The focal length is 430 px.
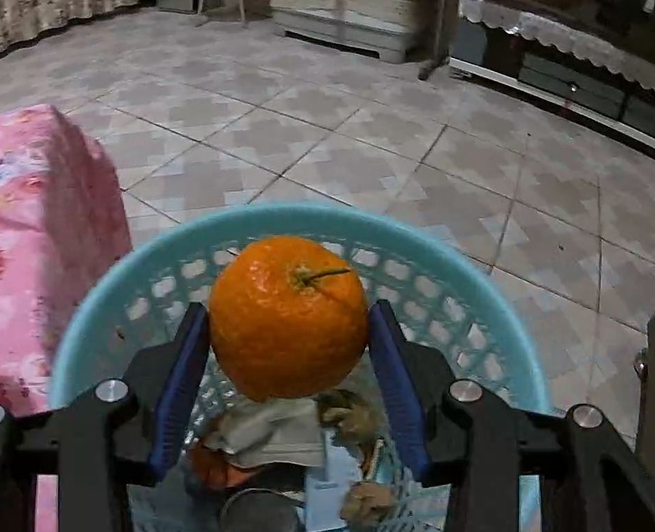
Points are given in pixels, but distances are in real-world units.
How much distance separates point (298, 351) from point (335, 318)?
0.52 inches

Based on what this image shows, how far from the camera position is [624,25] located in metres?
1.151

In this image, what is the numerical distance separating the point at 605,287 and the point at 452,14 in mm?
1469

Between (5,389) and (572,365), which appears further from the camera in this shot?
(572,365)

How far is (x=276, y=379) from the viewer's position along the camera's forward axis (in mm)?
117

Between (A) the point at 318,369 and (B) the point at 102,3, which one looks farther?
(B) the point at 102,3

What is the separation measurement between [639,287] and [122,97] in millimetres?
1850

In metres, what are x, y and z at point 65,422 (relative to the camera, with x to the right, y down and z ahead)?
(-0.046, 0.031, 0.064)

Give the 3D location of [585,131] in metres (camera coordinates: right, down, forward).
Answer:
(1.143, -0.532, 1.554)

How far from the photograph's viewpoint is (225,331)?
0.387 feet

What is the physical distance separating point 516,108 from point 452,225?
0.917 metres

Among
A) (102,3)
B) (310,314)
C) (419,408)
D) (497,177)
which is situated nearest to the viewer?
(419,408)

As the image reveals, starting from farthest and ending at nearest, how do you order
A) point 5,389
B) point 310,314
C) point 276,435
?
point 276,435, point 5,389, point 310,314

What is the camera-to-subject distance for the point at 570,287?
0.931m

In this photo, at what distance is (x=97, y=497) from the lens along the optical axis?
0.050 metres

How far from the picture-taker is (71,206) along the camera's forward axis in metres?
0.372

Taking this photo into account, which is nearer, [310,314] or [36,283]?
[310,314]

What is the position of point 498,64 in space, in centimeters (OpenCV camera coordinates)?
(78.2, -85.7, 164.0)

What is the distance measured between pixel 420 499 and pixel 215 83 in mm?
1611

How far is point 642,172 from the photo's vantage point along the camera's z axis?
1377 mm

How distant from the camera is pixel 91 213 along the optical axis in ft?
1.557

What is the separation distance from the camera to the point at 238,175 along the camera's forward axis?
1116 mm

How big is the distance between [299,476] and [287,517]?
59 mm
